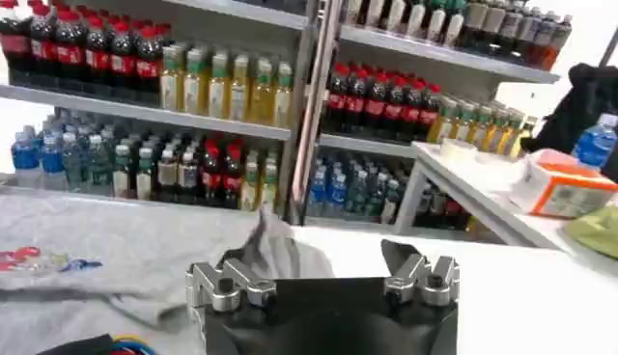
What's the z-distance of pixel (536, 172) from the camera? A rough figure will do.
Approximately 630 mm.
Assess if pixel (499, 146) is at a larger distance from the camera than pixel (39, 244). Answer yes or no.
Yes.
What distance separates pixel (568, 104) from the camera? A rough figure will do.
Approximately 999 mm.
